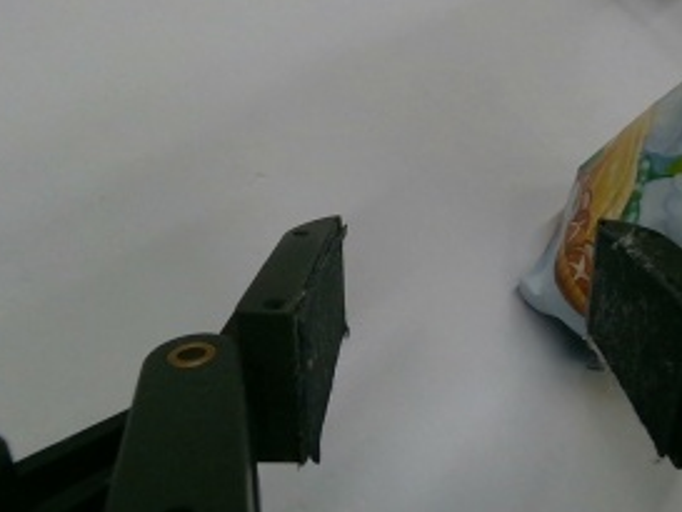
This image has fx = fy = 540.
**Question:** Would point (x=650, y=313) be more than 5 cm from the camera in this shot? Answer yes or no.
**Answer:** Yes

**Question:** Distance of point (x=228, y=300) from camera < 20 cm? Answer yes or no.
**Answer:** Yes

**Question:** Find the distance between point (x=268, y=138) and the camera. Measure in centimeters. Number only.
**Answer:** 19.7

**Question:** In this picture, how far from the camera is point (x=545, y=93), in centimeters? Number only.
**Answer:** 23.2

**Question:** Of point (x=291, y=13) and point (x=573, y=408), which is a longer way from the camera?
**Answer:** point (x=291, y=13)

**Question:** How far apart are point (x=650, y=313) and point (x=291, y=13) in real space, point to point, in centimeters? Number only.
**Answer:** 19.6

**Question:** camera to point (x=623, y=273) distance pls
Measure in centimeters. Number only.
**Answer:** 8.7

